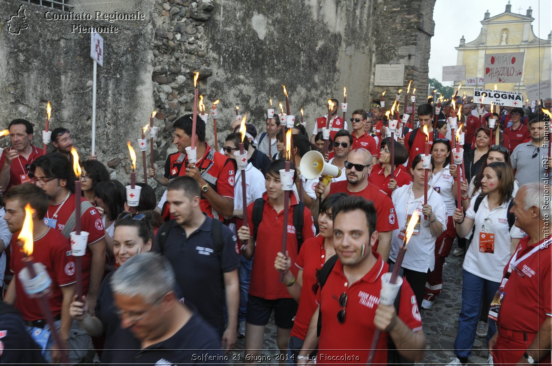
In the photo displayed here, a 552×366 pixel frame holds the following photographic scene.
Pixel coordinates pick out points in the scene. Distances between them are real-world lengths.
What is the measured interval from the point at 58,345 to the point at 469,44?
6076 centimetres

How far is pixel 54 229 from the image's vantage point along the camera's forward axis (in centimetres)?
345

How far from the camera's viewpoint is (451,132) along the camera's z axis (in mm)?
5539

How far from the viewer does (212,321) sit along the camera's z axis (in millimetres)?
3594

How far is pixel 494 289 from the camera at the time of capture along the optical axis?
14.7ft

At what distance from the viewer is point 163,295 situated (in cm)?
211

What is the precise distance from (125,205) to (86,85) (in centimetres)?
330

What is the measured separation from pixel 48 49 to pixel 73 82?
541 millimetres

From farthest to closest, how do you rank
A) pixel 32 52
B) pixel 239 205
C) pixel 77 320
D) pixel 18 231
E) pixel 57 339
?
pixel 32 52, pixel 239 205, pixel 18 231, pixel 77 320, pixel 57 339

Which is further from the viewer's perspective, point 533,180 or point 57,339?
point 533,180

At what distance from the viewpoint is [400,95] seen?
53.2 feet

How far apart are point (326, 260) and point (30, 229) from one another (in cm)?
181

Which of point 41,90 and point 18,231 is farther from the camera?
point 41,90

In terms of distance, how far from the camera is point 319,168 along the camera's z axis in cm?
432

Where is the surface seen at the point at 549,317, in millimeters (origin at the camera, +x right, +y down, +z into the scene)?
(1650, 813, 2842)

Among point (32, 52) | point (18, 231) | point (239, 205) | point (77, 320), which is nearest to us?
point (77, 320)

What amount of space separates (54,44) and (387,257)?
5255mm

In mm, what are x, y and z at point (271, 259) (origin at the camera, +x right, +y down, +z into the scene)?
(-38, 668, 4102)

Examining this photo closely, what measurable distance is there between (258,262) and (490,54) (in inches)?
341

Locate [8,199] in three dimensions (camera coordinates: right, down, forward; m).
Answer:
(-1.91, 0.12, 3.37)

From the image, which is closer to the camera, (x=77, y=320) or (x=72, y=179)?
(x=77, y=320)

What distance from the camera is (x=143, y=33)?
7637mm

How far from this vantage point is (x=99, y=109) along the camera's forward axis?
7.07 m
